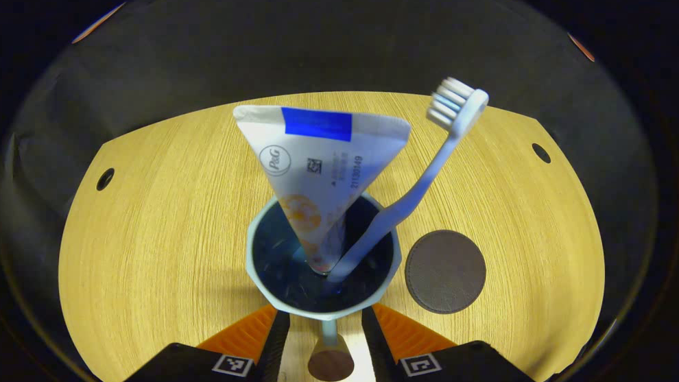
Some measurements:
Input: If I'm looking through this camera, how far away is the wooden desktop at pixel <169, 232>?
Options: 3.5 cm | 7.0 cm | 14.3 cm | 28.9 cm
Output: 28.9 cm
Input: If I'm looking through this camera, how far away is the dark round coaster at pixel <445, 271>?
Options: 9.6 cm | 26.9 cm | 16.1 cm | 44.9 cm
Output: 26.9 cm
Input: If I'm looking through this camera, how far away is point <226, 354>?
Options: 5.5 cm | 1.1 cm | 2.5 cm
Output: 5.5 cm
Input: If I'm looking through this camera, how far away is point <168, 134>?
Options: 79.7 cm | 12.8 cm | 43.3 cm | 23.6 cm
Output: 43.3 cm
Input: If I'm looking through this camera, how far away is point <198, 210>?
Options: 67.9 cm | 31.6 cm | 46.3 cm
Output: 31.6 cm
Input: If I'm looking through this camera, how far away is point <184, 86>?
Options: 61.9 cm | 30.4 cm | 126.2 cm
Output: 30.4 cm
